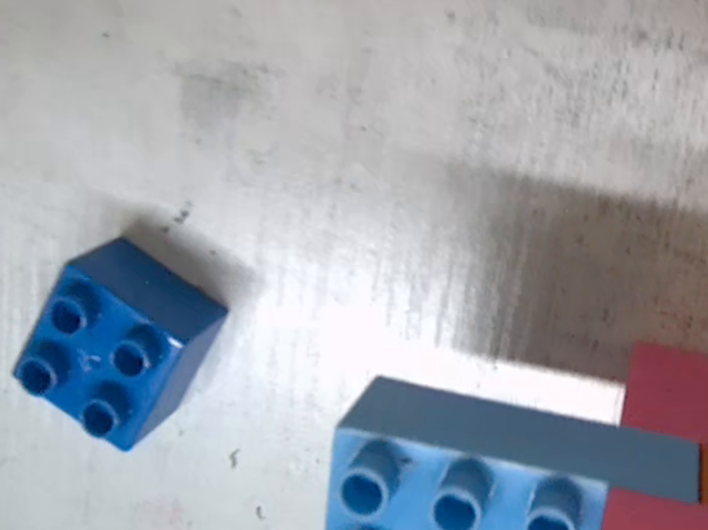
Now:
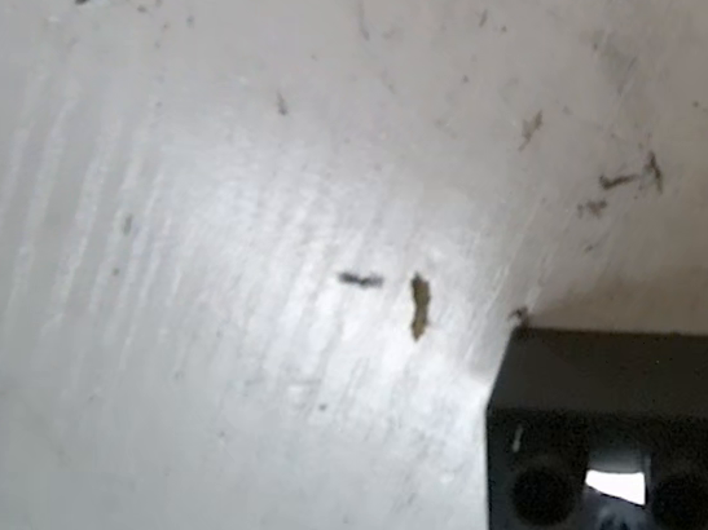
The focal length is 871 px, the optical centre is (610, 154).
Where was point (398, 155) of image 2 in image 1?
out of view
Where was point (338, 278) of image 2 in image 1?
out of view
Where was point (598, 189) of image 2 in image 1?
out of view
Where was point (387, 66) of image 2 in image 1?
out of view
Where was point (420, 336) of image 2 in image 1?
out of view
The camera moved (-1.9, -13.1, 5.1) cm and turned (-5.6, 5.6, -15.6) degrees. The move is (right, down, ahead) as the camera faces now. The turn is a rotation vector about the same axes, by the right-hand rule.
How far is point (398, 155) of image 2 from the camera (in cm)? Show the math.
Same point in image 1: out of view, so can't triangulate
Estimated depth ≈ 11.6 cm
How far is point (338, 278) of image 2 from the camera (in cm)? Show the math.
Same point in image 1: out of view, so can't triangulate
Estimated depth ≈ 12.1 cm
